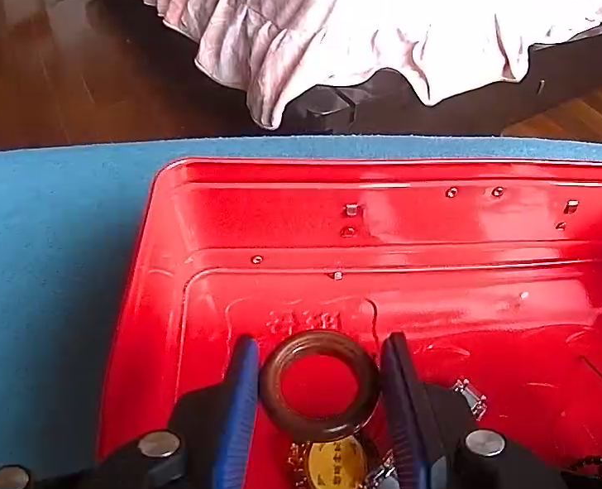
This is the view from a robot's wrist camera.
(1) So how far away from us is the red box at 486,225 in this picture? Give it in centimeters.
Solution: 21.2 cm.
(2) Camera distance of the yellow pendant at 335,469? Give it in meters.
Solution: 0.164 m.
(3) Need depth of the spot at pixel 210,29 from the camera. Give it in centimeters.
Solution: 89.2 cm.
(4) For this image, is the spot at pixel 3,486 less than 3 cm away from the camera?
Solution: No.
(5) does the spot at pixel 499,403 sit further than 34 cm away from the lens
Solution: No.
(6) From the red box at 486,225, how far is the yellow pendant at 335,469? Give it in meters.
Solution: 0.121 m.
